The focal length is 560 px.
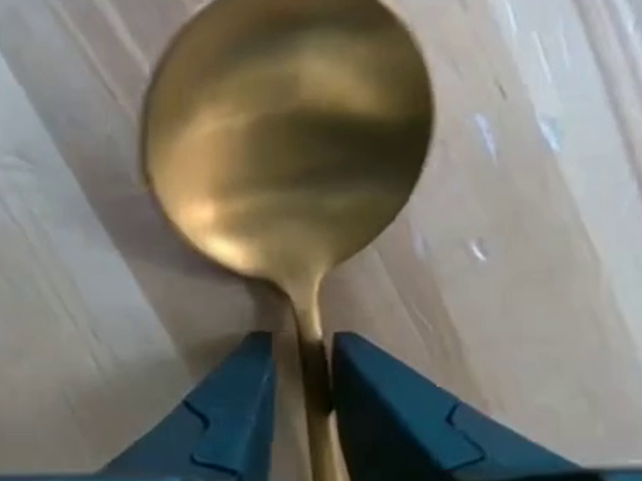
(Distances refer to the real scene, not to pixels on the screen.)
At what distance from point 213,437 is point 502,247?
0.073 metres

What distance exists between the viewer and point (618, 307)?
0.122 metres

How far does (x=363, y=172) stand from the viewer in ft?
0.329

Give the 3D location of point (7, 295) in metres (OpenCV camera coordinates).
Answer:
(-0.056, 0.010, 0.093)

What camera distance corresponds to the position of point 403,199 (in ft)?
0.337

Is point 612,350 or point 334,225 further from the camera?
point 612,350

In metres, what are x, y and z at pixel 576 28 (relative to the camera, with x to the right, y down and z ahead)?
(0.049, -0.041, 0.115)

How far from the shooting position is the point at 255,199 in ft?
0.315

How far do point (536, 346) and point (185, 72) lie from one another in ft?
0.286

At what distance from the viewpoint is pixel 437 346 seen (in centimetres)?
11.1

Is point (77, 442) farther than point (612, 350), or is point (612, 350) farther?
point (612, 350)

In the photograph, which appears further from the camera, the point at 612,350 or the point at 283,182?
the point at 612,350

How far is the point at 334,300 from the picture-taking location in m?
0.103

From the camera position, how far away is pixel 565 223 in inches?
4.64

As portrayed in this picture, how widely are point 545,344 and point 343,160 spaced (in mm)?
58

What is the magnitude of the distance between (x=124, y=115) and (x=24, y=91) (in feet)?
0.057

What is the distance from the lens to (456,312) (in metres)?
0.111

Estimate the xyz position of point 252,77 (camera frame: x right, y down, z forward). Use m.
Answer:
(-0.012, -0.028, 0.094)

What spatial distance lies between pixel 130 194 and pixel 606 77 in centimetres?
9.5

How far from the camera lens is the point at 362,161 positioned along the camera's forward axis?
0.100 metres

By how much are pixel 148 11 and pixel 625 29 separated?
0.302 ft
